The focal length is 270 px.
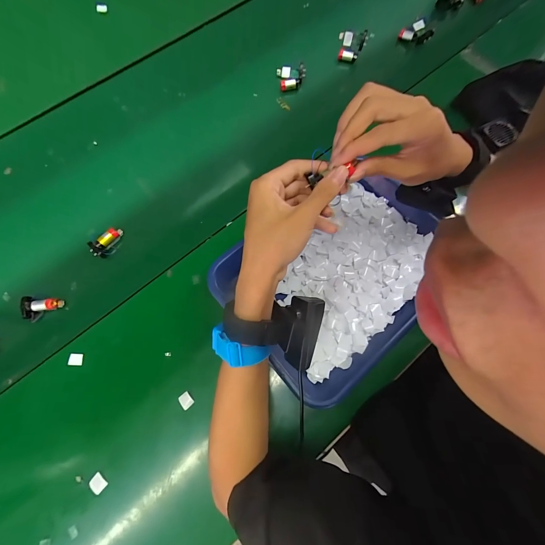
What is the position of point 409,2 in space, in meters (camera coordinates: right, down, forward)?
(0.468, -0.924, 0.928)

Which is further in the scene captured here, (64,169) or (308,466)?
(64,169)

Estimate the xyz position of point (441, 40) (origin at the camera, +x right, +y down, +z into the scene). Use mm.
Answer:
(366, -500, 585)

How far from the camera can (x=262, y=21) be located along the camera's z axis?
0.760 metres

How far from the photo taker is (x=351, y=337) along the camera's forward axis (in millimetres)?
381

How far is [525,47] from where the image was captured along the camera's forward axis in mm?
678

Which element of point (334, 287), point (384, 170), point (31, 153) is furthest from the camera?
point (31, 153)

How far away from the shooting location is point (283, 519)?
20.8cm

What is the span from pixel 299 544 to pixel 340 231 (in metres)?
0.358

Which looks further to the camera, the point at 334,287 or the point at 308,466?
the point at 334,287

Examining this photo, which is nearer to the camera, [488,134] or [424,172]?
[424,172]

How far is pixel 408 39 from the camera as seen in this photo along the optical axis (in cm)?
58.0

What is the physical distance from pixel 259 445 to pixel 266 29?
1.052 meters

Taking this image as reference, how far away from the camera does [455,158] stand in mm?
275

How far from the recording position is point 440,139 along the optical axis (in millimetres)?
238

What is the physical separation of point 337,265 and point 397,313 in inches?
4.32

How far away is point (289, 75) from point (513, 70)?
15.39 inches

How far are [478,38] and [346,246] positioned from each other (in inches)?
24.26

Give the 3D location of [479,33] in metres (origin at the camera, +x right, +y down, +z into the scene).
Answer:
(0.458, -0.529, 0.601)

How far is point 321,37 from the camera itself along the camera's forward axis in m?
0.840

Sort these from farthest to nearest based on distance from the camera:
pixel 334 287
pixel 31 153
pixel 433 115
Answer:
1. pixel 31 153
2. pixel 334 287
3. pixel 433 115

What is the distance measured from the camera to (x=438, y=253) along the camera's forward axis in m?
0.071

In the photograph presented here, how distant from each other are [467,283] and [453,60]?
79.0cm
